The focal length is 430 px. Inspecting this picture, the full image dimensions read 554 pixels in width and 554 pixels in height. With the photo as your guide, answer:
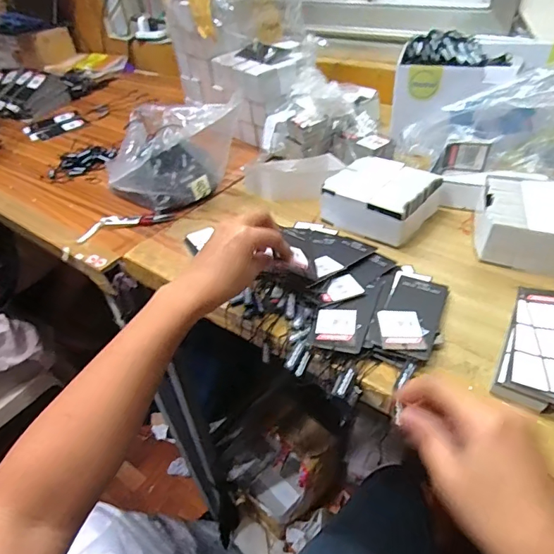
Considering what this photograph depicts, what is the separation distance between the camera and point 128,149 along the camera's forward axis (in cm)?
53.0

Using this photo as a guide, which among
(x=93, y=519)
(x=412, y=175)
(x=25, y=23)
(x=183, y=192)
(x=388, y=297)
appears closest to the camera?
(x=388, y=297)

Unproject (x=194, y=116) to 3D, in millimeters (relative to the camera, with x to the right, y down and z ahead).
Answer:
(-103, -200, 537)

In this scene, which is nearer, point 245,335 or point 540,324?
point 540,324

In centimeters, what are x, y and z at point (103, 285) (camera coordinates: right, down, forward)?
(-22.7, 1.2, 56.5)

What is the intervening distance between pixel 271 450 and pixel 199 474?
334mm

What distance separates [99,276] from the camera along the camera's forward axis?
0.558m

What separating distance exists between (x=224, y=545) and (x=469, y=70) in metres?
1.066

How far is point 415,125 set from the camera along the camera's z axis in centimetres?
64.2

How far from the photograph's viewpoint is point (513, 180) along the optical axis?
0.515m

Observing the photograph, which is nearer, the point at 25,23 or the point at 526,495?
the point at 526,495

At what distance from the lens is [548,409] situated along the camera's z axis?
13.19 inches

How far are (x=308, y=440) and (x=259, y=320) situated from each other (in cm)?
74.4

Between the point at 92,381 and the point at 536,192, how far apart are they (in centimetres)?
49.3

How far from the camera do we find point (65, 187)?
0.731 meters

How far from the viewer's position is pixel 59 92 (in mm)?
1033

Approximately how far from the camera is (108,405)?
319 millimetres

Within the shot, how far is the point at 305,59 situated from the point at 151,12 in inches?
27.99

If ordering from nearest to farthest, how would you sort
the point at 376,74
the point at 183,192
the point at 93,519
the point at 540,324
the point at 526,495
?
the point at 526,495, the point at 540,324, the point at 183,192, the point at 93,519, the point at 376,74

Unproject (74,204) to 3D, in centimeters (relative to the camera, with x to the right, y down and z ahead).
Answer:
(-33.4, -12.0, 71.3)

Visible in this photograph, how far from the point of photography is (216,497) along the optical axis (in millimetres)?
905

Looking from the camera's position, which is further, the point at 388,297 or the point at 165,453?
the point at 165,453

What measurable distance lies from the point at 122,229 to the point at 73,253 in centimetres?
7.1
